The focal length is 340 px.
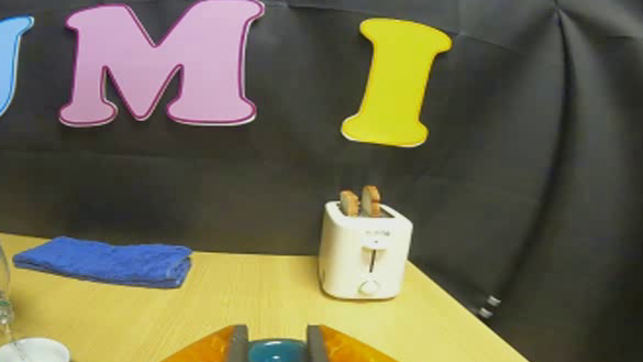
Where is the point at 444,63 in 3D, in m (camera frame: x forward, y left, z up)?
(0.562, -0.242, 0.260)

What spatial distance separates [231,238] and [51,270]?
363 mm

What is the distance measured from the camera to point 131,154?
52.8cm

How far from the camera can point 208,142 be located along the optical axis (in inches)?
21.70

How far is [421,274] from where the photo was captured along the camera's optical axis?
600 mm

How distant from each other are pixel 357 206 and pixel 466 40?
44.5 cm

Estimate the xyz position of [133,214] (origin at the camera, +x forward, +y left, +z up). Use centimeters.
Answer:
(56.4, 35.9, -6.4)

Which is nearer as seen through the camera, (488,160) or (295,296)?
(295,296)

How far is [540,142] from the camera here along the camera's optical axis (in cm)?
63.2

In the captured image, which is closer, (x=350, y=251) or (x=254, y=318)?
(x=254, y=318)

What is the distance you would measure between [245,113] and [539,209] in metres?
0.696

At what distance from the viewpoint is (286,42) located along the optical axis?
1.692 ft

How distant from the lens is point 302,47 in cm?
52.4

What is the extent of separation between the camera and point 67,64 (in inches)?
17.19

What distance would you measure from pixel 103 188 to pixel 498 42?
874 millimetres

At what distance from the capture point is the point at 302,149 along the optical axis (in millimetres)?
587

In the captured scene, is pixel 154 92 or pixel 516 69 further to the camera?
pixel 516 69
